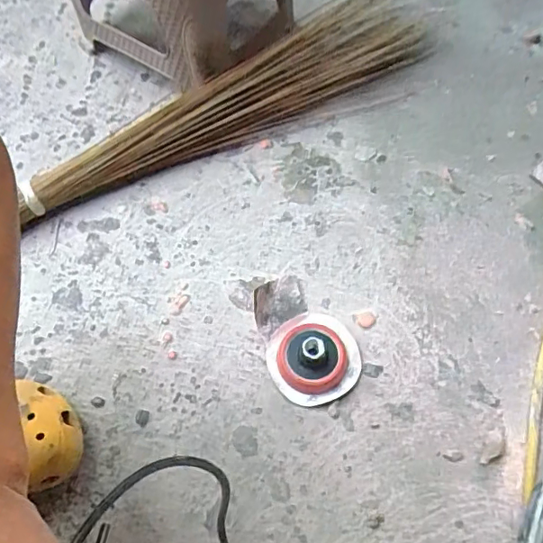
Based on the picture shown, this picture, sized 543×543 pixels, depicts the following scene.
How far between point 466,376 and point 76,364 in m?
0.396

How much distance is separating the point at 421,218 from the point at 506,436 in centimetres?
25.4

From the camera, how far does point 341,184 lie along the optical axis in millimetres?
636

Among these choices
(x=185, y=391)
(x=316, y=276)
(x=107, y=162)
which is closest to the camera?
(x=185, y=391)

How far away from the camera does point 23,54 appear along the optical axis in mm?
735

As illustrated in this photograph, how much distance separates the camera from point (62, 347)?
540mm

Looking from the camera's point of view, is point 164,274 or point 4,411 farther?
point 164,274

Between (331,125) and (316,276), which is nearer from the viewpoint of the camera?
(316,276)

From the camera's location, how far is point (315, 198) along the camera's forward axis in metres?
0.622

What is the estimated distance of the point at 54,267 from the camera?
0.582 m

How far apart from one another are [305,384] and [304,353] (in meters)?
0.033

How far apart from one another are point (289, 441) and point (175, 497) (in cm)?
11.5

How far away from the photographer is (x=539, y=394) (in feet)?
1.655

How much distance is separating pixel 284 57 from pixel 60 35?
0.340 meters

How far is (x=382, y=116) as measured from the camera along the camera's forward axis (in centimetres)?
69.3

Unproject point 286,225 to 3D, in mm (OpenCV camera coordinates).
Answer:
(18, -54, 604)

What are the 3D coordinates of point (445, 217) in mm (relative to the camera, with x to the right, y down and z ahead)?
(207, -64, 614)

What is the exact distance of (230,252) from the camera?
593 millimetres

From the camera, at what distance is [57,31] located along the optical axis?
0.745 meters

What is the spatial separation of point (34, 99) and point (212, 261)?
0.358 metres

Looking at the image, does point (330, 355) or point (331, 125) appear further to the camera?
point (331, 125)

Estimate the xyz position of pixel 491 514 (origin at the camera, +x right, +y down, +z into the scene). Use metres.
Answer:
(0.195, 0.216, 0.458)

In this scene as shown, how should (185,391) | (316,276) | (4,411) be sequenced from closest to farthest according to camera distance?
(4,411) → (185,391) → (316,276)
